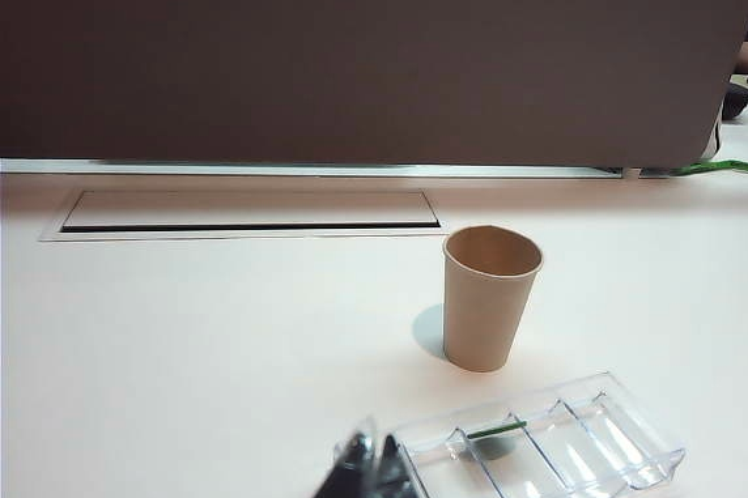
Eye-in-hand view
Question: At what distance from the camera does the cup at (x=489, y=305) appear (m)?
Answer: 0.408

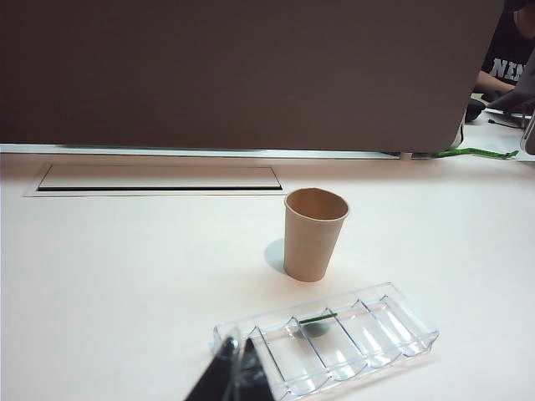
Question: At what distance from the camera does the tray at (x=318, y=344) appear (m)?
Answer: 0.361

